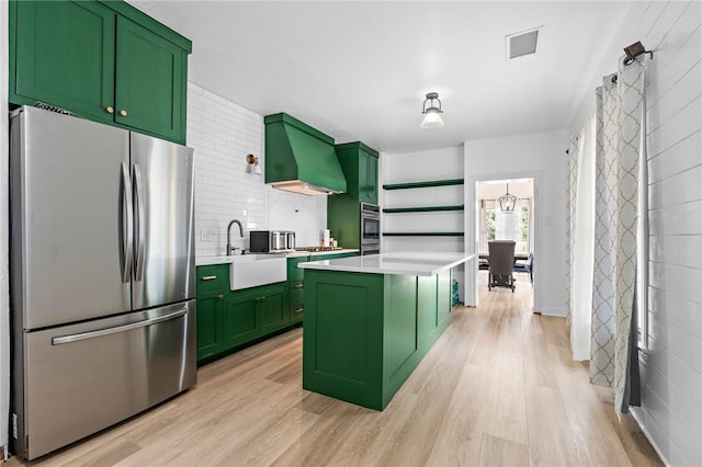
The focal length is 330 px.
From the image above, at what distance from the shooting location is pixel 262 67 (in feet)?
9.47

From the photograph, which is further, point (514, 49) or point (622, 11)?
point (514, 49)

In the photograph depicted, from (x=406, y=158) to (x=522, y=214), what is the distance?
5185 mm

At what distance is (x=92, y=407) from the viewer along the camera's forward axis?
1781mm

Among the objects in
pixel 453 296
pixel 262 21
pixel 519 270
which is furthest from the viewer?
pixel 519 270

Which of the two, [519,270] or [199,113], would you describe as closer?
[199,113]

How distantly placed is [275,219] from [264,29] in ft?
7.95

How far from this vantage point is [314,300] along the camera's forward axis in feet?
7.70

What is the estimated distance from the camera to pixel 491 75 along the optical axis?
3.00 meters

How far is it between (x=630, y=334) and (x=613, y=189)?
3.23 ft

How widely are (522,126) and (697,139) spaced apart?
3.44m

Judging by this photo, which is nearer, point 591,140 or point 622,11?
point 622,11

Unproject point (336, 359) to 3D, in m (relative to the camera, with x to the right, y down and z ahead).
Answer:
(-0.10, 0.86, 2.27)

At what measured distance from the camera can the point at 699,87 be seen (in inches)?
52.9

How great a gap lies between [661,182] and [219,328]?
317cm

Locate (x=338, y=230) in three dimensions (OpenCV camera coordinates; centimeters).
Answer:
(-20, -4, 539)

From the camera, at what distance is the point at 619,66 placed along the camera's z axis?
1.95 m

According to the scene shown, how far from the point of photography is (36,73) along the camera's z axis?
167cm

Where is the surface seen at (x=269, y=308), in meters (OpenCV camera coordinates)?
(-0.85, 0.78, 3.46)

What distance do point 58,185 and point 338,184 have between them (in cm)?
357

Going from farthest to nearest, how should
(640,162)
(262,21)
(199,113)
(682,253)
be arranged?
(199,113)
(262,21)
(640,162)
(682,253)

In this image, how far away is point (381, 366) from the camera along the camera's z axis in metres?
2.09

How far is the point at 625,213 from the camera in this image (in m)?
1.90
